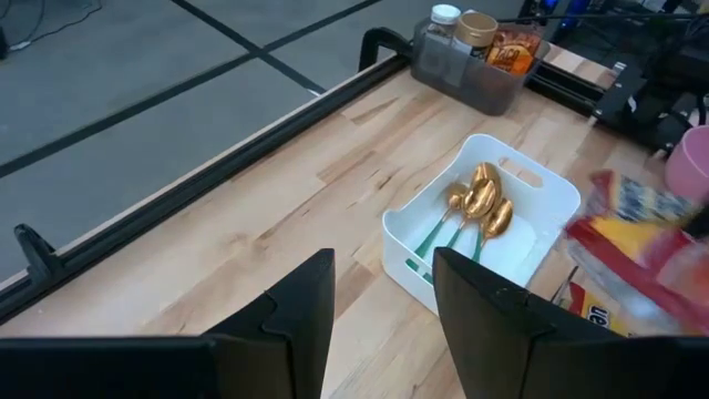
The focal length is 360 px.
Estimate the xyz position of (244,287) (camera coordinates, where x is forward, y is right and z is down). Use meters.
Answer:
(0.377, -0.119, 0.089)

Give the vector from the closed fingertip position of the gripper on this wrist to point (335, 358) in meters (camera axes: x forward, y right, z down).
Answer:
(0.231, -0.031, 0.129)

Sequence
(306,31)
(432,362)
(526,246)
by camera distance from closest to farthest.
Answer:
(432,362), (526,246), (306,31)

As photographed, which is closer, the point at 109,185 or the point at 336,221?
the point at 336,221

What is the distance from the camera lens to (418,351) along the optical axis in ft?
1.146

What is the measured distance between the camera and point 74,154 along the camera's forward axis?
1628 mm

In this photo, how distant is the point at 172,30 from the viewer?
2348 mm

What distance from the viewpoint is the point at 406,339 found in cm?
35.6

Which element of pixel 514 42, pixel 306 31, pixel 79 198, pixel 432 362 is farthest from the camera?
pixel 306 31

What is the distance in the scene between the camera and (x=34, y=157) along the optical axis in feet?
5.242

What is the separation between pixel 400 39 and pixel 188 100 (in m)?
1.640

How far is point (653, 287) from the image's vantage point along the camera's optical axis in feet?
0.691

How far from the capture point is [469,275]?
8.4 centimetres

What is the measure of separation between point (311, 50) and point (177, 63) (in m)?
0.815

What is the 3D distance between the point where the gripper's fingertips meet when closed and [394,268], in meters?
0.267

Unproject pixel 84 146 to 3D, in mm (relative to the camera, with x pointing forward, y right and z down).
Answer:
(1661, -1275, -263)

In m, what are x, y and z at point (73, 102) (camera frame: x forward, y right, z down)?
(1.849, -1.478, -0.524)

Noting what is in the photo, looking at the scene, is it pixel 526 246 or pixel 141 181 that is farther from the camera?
pixel 141 181

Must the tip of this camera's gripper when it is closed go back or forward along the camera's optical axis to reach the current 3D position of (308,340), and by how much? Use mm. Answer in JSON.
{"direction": "back", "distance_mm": 41}

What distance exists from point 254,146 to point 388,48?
0.332m

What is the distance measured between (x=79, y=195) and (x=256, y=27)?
1.597m

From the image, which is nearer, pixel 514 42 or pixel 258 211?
pixel 258 211

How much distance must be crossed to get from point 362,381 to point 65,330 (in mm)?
285

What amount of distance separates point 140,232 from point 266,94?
1734 mm

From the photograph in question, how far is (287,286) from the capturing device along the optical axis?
7.7cm

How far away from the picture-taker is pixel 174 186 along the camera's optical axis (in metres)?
0.432

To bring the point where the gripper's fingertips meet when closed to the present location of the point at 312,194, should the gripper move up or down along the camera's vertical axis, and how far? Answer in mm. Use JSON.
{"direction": "up", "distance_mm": 30}
